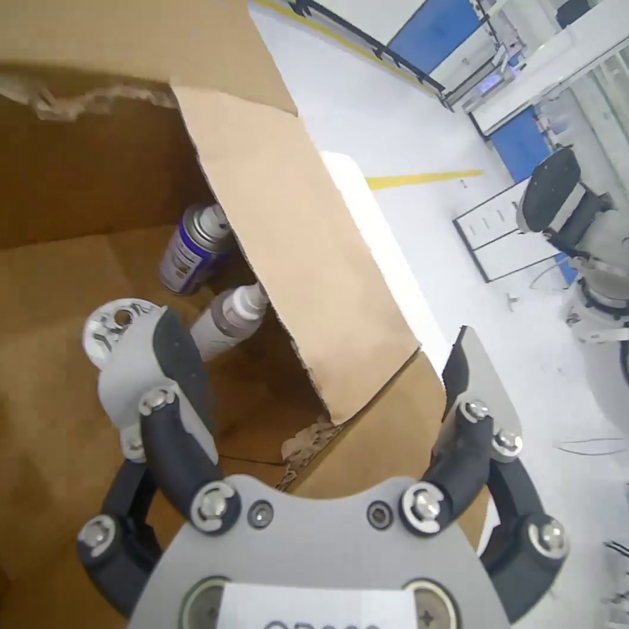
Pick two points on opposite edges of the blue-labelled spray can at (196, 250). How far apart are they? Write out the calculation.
Real span: about 4.0 cm
Edges: (174, 231), (215, 266)
Span in the image = sqrt((215 - 174)^2 + (266 - 231)^2) = 54 px
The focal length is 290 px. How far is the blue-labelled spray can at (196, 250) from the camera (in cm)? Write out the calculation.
Depth = focal length * real span / span in the image = 290 * 4.0 / 54 = 21.5 cm
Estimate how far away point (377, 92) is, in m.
2.70
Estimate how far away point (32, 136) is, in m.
0.14
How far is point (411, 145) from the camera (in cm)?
282.3
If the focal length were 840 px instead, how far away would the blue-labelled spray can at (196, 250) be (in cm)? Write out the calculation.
Depth = focal length * real span / span in the image = 840 * 4.0 / 54 = 62.2 cm
